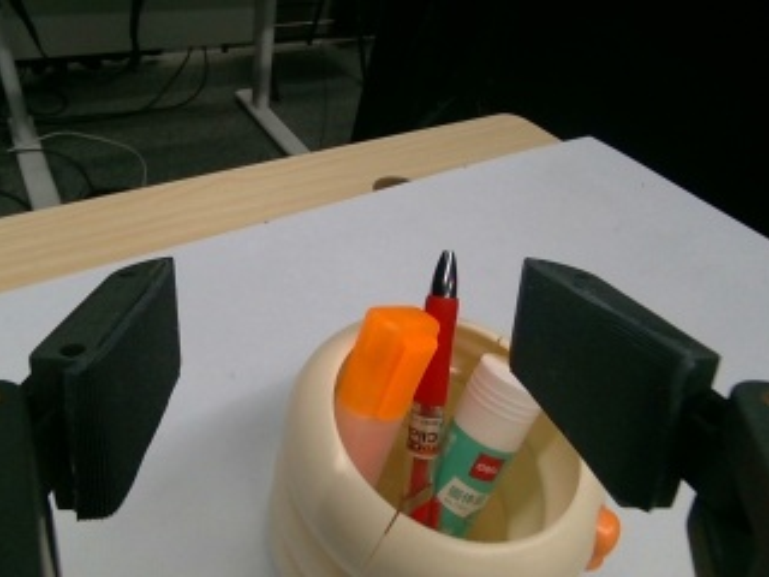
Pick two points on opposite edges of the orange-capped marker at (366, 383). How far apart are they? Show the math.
Physical size ≈ 2.6 cm
Edges: (338, 371), (411, 403)
Apparent size = sqrt((411 - 338)^2 + (403 - 371)^2) = 80 px
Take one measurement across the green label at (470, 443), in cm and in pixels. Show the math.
Physical size ≈ 2.2 cm
Edges: (450, 432), (506, 464)
Apparent size = sqrt((506 - 450)^2 + (464 - 432)^2) = 64 px
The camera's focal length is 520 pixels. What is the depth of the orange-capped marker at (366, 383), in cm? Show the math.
Depth = focal length * physical size / apparent size = 520 * 2.6 / 80 = 16.9 cm
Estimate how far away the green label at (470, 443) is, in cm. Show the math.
Depth = focal length * physical size / apparent size = 520 * 2.2 / 64 = 17.9 cm
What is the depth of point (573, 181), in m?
0.47
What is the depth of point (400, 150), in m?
0.52
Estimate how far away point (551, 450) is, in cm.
17.6
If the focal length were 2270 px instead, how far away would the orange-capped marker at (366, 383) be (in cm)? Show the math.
Depth = focal length * physical size / apparent size = 2270 * 2.6 / 80 = 73.8 cm
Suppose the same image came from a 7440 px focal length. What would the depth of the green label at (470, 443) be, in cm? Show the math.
Depth = focal length * physical size / apparent size = 7440 * 2.2 / 64 = 255.8 cm
